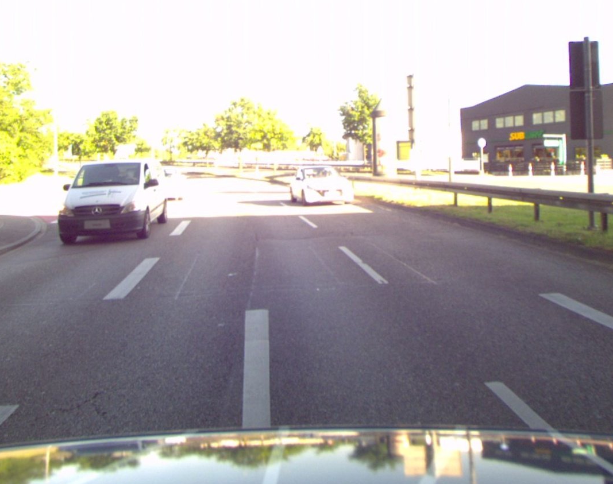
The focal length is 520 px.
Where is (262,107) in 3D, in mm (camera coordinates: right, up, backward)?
(-4398, 13464, -50496)

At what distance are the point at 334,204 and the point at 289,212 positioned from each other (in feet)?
9.62

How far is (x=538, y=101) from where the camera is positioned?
47.9 m

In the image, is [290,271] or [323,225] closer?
[290,271]

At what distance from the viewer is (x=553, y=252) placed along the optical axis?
8680 mm

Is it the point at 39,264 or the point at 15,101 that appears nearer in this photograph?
the point at 39,264

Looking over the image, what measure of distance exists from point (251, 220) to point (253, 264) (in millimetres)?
7011

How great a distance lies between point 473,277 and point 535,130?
152ft

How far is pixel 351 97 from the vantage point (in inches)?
2194

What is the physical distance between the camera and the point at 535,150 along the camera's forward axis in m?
49.1

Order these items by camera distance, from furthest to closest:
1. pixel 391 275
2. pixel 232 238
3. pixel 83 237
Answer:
1. pixel 232 238
2. pixel 83 237
3. pixel 391 275

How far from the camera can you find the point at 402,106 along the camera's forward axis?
23629 mm

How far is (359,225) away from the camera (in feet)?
43.9

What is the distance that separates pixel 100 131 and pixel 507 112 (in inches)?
1696

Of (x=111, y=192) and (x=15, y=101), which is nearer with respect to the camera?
(x=111, y=192)

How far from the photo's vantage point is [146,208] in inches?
466

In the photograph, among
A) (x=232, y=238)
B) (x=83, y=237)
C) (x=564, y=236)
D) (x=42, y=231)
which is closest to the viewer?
(x=564, y=236)

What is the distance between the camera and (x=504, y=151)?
5951cm

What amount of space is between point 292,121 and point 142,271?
44.2 m

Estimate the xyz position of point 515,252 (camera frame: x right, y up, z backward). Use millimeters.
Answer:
(3577, -129, -9290)

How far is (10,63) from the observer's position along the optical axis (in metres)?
53.9

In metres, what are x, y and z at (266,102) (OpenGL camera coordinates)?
(-4.82, 16.81, -60.93)

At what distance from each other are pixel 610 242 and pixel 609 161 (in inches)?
1541
